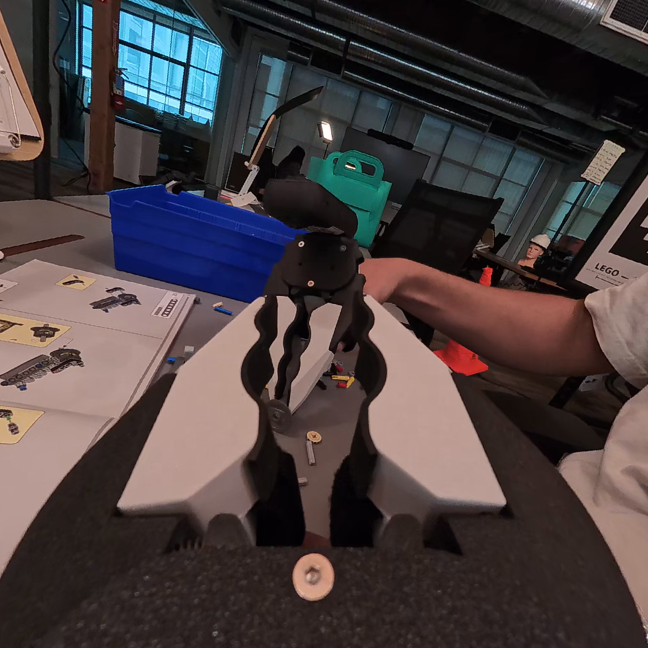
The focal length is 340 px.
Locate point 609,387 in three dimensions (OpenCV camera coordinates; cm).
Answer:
(214.8, 50.7, 259.3)

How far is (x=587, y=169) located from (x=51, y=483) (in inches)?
166.54

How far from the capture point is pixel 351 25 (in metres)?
4.689

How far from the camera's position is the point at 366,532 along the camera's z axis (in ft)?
0.705

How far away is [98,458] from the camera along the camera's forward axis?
69mm

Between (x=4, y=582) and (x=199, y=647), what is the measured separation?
0.113 ft

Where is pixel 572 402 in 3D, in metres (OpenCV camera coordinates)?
(1.809, 0.594, 2.503)

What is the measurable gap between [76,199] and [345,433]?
791 mm

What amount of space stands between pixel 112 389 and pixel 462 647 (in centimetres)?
29.0

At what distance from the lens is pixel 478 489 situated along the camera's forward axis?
65 millimetres

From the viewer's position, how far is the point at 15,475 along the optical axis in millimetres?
173

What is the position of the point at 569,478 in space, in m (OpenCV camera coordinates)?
(0.264, 0.170, 0.364)

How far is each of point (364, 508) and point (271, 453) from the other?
17.6 cm

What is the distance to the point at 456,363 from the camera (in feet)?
7.684

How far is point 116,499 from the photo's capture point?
0.061 m

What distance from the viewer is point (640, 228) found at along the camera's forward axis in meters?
0.637

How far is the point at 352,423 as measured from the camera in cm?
32.8
